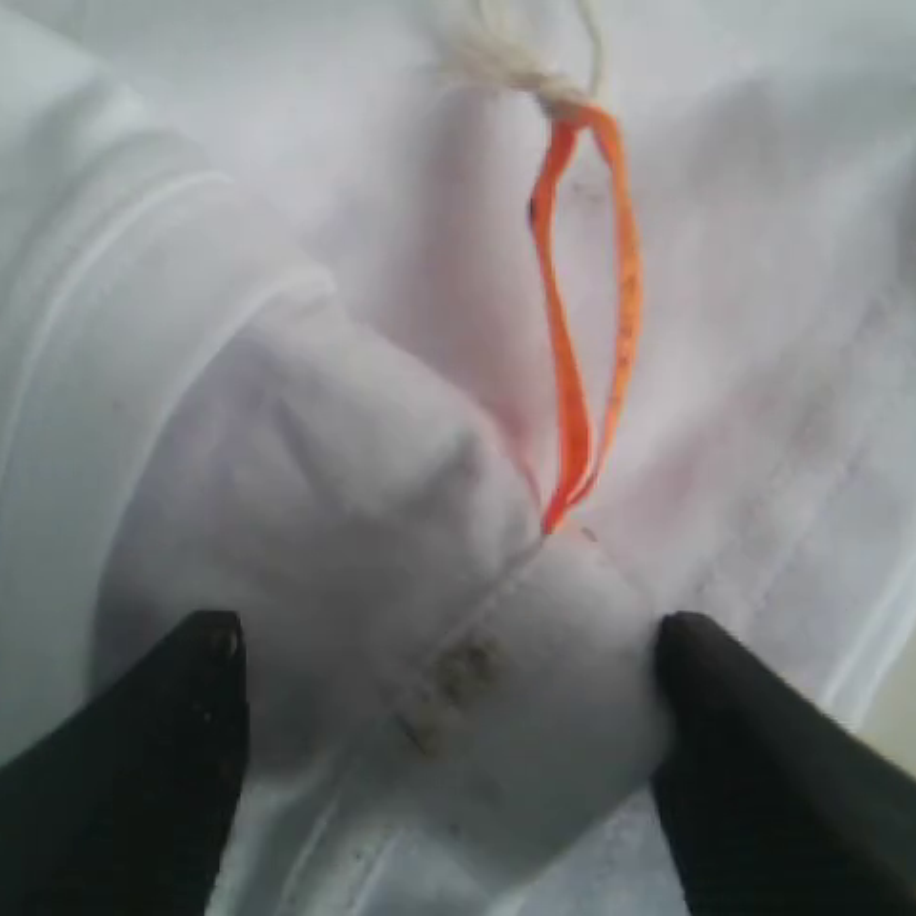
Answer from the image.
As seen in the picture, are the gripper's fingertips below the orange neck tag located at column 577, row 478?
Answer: Yes.
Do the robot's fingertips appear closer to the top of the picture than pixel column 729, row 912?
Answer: Yes.
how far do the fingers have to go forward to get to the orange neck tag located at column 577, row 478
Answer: Around 2.2 centimetres forward.
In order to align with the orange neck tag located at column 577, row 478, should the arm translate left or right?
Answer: That's right.
